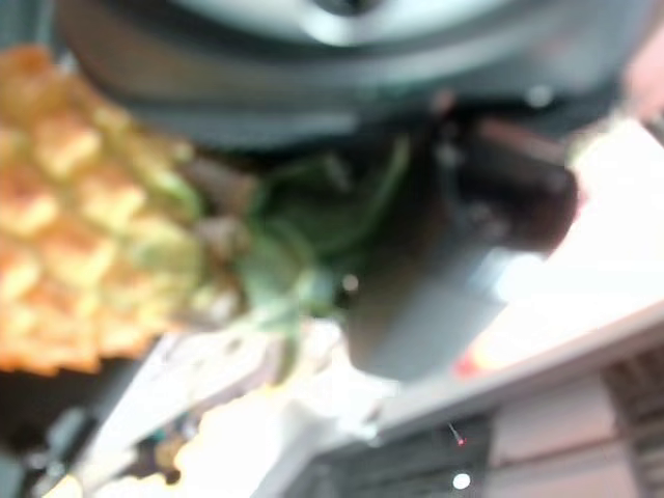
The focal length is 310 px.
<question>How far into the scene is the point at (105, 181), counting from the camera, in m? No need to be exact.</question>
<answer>0.09m</answer>
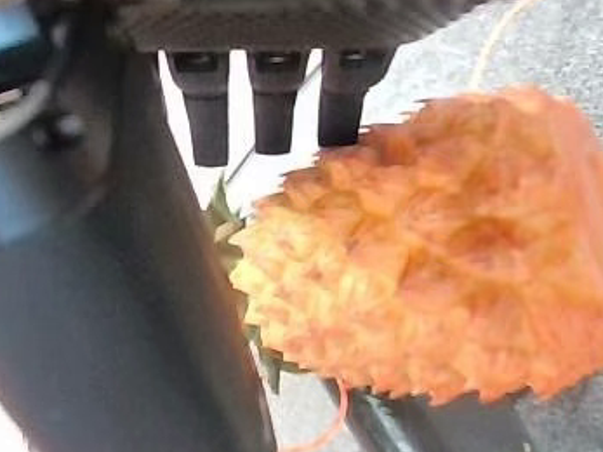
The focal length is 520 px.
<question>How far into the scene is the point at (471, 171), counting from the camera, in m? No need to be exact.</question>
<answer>0.12m</answer>
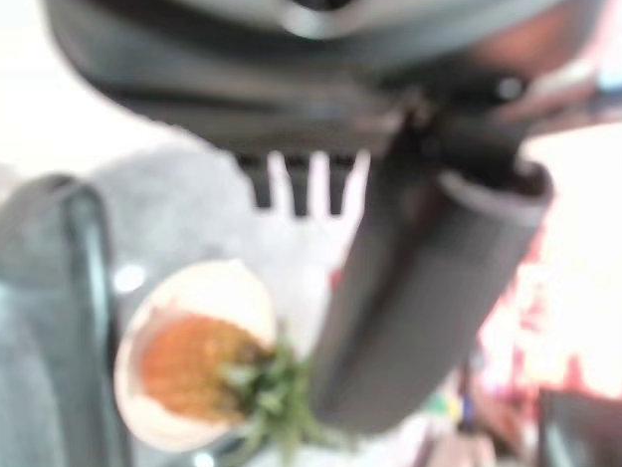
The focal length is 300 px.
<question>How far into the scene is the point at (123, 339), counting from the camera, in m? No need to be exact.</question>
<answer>0.24m</answer>
